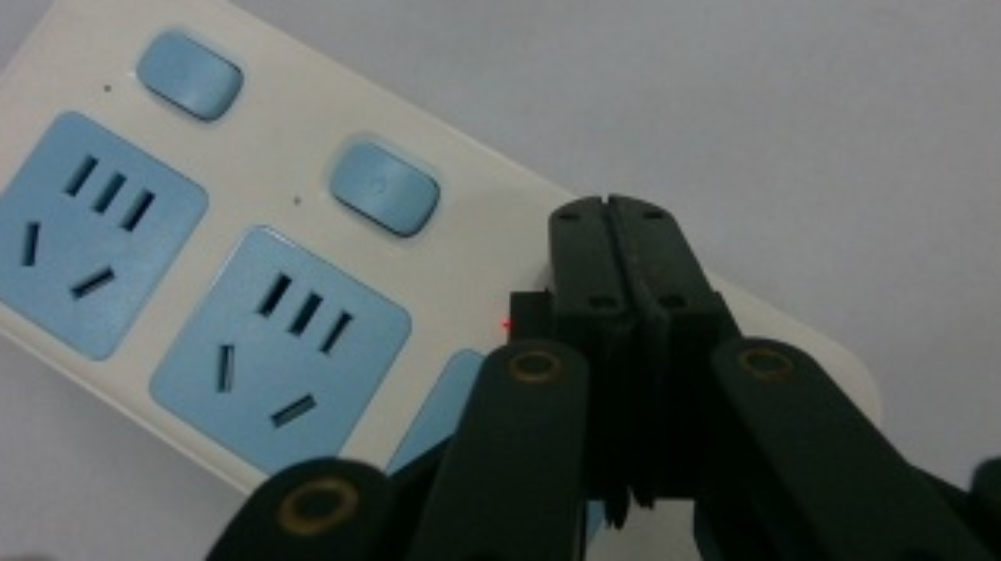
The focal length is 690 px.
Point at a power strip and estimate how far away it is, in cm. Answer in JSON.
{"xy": [216, 226], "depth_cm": 11.8}
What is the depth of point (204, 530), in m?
0.138
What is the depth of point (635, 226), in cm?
9.6
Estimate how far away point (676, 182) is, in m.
0.149
